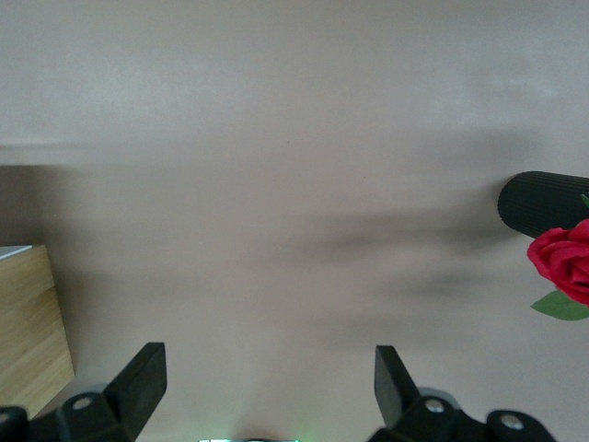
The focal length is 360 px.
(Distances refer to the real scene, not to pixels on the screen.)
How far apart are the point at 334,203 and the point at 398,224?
108 mm

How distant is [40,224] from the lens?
1.968 feet

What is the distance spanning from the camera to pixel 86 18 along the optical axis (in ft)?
1.709

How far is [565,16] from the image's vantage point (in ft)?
1.620

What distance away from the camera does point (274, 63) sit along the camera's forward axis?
524 mm

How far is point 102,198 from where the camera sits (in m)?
0.585

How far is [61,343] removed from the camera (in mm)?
636

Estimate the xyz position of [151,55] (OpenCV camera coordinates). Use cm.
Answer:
(-21.8, -25.0, 52.9)

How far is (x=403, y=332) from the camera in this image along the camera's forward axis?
2.023 feet

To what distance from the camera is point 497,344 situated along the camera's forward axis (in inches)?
24.16

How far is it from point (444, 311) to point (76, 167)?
0.657 metres

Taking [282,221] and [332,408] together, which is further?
[332,408]

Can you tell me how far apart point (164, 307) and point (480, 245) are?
0.547 metres

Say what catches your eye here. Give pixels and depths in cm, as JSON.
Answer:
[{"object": "wooden box", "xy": [29, 332], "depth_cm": 56.9}, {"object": "red rose", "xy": [563, 259], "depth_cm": 22.7}, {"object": "black ribbed cylinder", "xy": [543, 203], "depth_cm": 44.5}]

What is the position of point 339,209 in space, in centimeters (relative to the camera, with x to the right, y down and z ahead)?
(6.8, -2.1, 57.2)

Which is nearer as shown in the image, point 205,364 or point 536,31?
point 536,31

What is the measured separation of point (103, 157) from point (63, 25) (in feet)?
0.648

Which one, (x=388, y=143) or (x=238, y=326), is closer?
(x=388, y=143)
